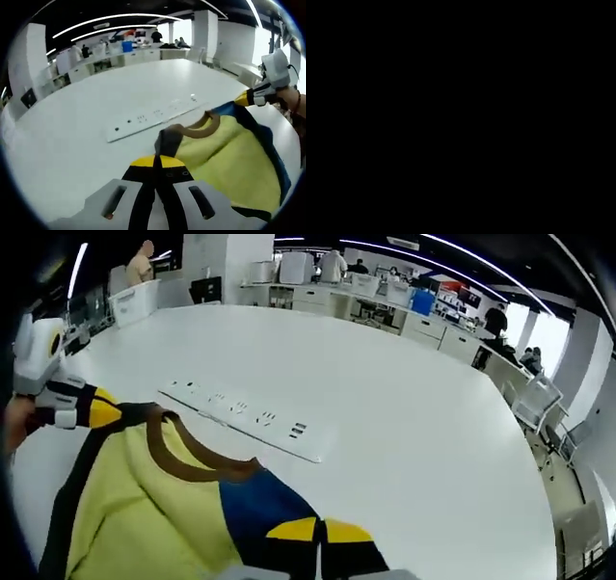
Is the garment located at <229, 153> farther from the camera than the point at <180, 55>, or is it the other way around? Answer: the point at <180, 55>
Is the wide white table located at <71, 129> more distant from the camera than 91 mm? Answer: yes
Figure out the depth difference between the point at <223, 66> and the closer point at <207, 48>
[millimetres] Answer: 605 mm
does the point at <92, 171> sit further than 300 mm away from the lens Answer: no
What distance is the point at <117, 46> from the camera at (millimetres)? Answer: 1576 mm
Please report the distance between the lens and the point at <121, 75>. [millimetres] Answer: 487 mm
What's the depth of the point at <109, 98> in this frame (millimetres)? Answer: 309 mm
